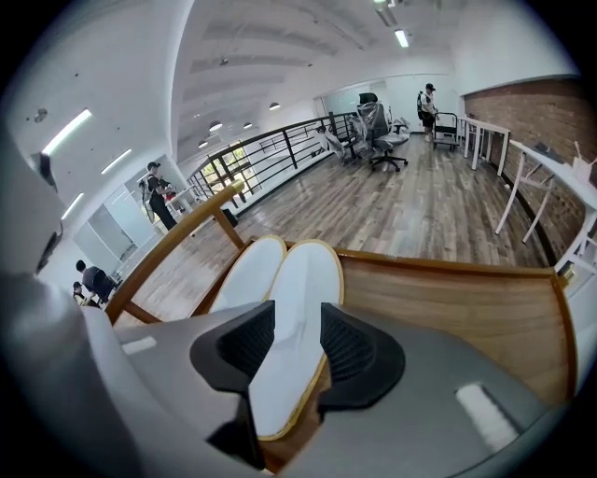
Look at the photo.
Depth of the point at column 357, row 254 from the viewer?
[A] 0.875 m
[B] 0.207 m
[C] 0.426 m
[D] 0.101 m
B
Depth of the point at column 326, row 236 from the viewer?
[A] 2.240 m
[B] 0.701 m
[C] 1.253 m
C
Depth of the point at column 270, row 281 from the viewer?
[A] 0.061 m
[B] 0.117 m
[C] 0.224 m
C
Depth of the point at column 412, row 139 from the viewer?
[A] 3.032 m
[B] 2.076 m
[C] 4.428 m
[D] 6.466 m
A
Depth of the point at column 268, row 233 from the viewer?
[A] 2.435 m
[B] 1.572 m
B
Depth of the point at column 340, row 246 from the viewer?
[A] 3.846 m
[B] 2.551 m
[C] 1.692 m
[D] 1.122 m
D
